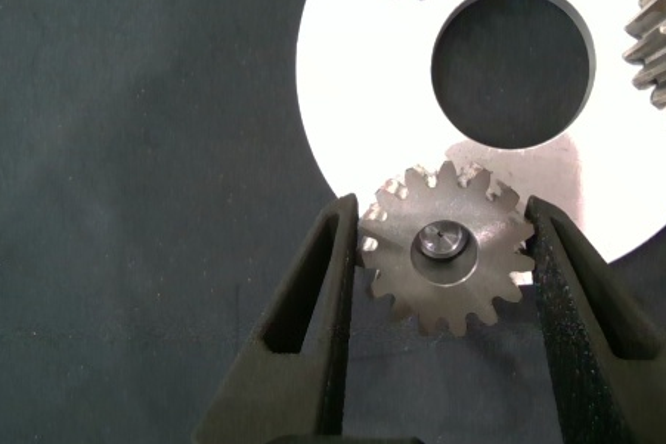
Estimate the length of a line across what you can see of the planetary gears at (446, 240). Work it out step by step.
Actual size ≈ 3.7 cm
Opposite edges: (446, 162), (446, 325)
Size in the image = 325 - 162 = 163 px
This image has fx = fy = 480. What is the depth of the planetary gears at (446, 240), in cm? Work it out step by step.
Depth = focal length × actual size / size in the image = 480 × 3.7 / 163 = 10.9 cm
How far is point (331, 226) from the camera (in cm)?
10.9
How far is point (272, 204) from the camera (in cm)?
16.7
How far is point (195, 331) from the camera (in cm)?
17.5
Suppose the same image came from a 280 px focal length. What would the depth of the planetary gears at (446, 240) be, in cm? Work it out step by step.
Depth = focal length × actual size / size in the image = 280 × 3.7 / 163 = 6.4 cm
